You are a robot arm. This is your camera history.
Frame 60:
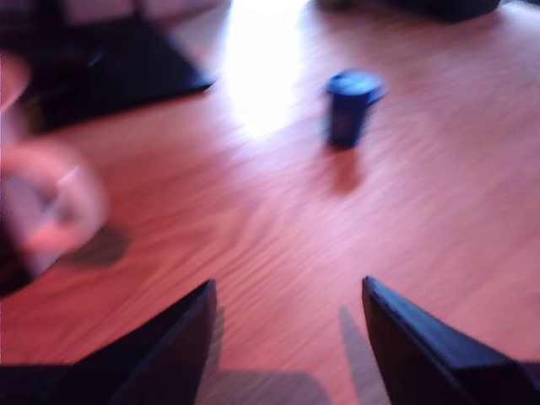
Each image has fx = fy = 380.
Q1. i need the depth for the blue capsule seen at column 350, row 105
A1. 231 mm

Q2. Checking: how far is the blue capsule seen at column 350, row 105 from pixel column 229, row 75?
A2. 143 mm

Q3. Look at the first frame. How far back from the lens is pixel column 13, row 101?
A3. 139 mm

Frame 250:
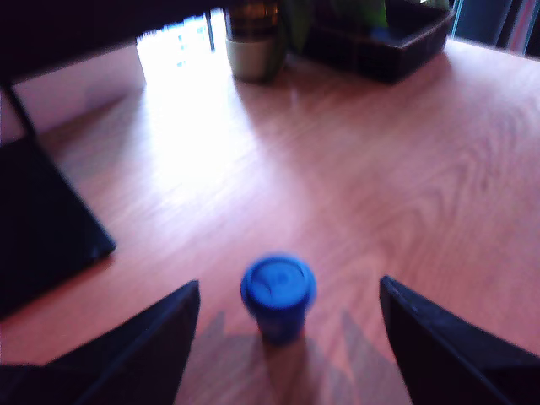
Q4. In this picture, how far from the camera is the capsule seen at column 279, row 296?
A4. 175 mm

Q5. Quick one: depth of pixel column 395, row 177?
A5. 291 mm

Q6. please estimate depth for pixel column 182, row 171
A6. 309 mm

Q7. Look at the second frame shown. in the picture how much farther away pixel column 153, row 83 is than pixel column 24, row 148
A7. 95 mm

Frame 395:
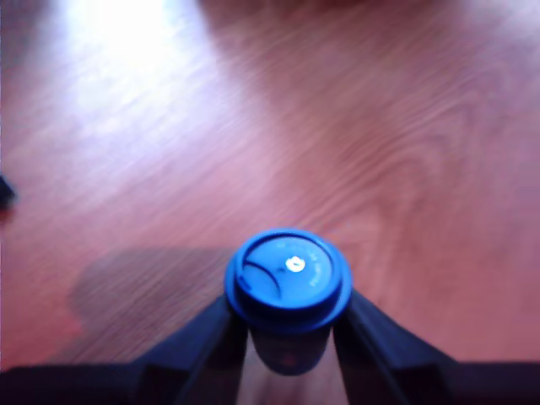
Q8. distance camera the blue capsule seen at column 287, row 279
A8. 91 mm

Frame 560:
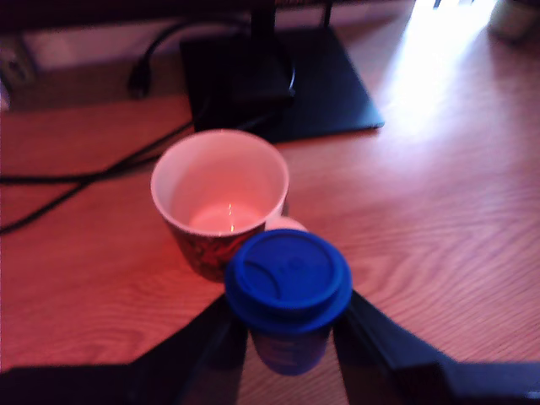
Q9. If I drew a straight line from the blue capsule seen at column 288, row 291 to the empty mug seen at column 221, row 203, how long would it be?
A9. 214 mm

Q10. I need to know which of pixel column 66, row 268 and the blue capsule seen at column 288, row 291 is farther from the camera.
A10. pixel column 66, row 268

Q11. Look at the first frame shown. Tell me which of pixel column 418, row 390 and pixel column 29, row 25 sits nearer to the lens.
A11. pixel column 418, row 390

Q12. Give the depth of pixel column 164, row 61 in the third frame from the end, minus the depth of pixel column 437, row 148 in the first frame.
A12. 199 mm

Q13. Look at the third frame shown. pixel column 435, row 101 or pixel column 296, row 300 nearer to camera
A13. pixel column 296, row 300

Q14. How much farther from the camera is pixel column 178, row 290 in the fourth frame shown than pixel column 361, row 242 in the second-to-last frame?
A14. 89 mm

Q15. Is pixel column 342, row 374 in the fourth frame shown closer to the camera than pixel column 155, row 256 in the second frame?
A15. yep

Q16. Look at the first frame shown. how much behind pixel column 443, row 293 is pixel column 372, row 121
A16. 107 mm

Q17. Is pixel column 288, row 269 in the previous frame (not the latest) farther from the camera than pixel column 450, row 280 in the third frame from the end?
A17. nope

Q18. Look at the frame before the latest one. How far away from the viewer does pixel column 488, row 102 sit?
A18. 246 mm

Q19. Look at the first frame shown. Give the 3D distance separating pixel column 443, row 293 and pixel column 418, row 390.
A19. 98 mm

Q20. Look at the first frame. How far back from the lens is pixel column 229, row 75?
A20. 334 mm

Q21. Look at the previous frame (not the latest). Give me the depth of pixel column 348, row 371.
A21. 106 mm

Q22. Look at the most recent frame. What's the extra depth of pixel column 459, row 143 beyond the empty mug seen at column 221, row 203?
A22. 65 mm

